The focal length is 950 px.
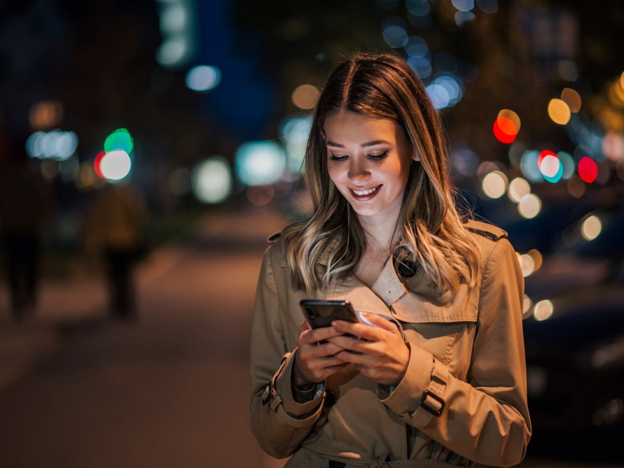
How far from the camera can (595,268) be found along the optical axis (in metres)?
9.59

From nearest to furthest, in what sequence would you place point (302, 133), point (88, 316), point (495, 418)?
point (495, 418) → point (302, 133) → point (88, 316)

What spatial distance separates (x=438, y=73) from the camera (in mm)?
26573

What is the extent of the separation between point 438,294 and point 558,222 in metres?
11.1

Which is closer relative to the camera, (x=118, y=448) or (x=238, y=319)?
(x=118, y=448)

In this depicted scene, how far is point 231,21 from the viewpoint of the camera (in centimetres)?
2304

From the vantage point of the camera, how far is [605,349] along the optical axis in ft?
23.1

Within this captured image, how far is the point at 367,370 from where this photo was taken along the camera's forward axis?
2.36 m

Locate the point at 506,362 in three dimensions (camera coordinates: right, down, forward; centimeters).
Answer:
(51, 34, 251)

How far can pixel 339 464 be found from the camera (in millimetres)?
2546

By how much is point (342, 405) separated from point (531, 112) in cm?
2158

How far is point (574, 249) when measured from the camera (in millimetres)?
10498

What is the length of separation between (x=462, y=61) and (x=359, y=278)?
874 inches

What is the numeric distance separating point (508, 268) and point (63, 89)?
30768 millimetres

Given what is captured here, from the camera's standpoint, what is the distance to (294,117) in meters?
4.59

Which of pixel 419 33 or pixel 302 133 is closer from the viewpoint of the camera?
pixel 302 133

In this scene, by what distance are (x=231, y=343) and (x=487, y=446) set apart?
10.5 metres

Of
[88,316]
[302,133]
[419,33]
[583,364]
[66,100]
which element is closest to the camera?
[302,133]

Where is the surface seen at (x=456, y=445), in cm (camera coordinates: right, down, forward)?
(37, 55, 246)

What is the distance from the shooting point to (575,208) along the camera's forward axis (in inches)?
524

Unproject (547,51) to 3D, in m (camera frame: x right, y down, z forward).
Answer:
(5.07, -3.92, 20.48)

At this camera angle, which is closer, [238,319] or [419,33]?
[238,319]

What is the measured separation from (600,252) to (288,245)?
8142 millimetres
